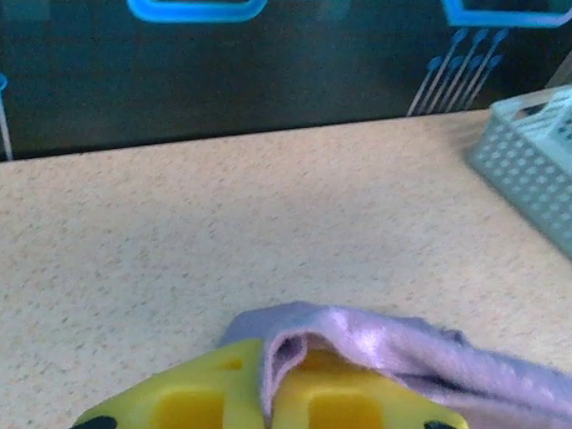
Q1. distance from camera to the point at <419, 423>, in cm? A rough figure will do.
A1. 6 cm

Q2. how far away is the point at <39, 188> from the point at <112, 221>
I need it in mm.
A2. 78 mm

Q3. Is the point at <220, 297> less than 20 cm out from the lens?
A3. no

